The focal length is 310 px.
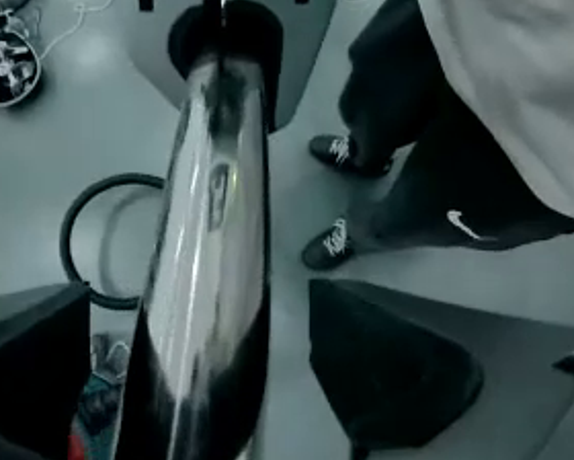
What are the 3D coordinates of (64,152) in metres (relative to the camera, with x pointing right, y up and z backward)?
(-0.844, 0.255, -0.960)

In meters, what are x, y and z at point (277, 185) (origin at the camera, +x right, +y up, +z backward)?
(-0.028, 0.144, -1.041)

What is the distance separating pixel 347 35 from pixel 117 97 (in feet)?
3.382

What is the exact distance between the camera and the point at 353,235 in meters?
0.979

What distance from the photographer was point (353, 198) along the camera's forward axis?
3.476 feet

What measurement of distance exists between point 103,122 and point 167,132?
0.914 feet

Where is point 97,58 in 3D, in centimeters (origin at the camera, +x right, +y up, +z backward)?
(-82.9, 73.7, -104.8)

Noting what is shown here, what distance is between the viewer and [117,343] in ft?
2.926

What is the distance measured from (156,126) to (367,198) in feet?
2.607

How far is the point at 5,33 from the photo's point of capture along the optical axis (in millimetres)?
853

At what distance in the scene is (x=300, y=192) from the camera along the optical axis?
1042 mm

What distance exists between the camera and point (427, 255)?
1.050 m

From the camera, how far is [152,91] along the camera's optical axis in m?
1.049

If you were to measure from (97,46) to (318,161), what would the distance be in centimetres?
113.1

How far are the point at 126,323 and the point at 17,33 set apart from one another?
4.590 ft

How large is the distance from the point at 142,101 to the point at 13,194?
25.58 inches

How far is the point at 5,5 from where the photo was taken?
0.957 metres

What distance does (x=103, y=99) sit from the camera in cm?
101.8
